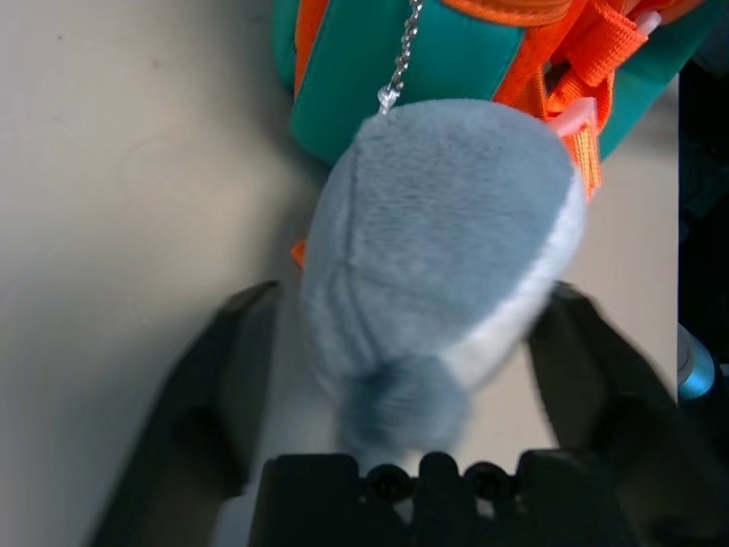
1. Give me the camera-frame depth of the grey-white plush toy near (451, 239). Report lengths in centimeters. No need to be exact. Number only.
10
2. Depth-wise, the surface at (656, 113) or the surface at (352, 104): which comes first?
surface at (352, 104)
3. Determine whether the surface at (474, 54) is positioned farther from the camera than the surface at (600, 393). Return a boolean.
true
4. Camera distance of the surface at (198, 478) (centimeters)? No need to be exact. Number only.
8
